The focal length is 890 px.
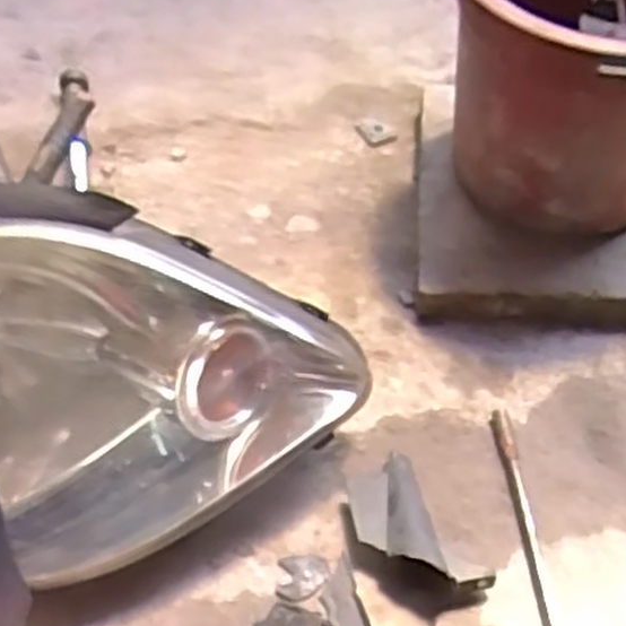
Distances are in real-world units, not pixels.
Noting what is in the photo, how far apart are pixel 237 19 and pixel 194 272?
1.555ft

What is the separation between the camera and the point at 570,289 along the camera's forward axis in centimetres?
79.0

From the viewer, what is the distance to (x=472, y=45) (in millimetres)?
707

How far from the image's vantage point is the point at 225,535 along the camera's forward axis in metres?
0.677

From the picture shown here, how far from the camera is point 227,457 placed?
646 mm

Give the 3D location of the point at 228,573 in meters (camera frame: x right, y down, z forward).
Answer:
(-0.064, 0.198, 0.653)

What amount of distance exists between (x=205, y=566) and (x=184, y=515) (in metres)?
0.050

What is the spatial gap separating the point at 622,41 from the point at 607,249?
19.9 cm

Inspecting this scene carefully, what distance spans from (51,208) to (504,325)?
409 millimetres

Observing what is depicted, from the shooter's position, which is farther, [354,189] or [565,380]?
[354,189]

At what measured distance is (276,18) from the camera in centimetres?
101.0

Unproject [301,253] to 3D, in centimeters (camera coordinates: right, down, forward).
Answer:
(-1.0, -5.1, 85.8)

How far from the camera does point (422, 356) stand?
2.571 ft

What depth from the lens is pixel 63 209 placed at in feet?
1.910

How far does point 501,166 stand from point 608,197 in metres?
0.095

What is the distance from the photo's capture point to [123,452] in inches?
24.52

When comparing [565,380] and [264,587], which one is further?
[565,380]

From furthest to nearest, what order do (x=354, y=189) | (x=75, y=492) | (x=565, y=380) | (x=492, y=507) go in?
(x=354, y=189), (x=565, y=380), (x=492, y=507), (x=75, y=492)

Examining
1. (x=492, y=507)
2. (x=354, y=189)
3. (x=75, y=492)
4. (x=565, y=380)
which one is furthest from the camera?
(x=354, y=189)

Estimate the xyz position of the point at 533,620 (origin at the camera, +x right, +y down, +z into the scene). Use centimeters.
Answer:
(16.8, 23.3, 64.0)

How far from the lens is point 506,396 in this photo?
2.480 feet

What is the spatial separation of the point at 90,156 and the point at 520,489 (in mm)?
528

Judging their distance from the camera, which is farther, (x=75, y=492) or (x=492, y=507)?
(x=492, y=507)
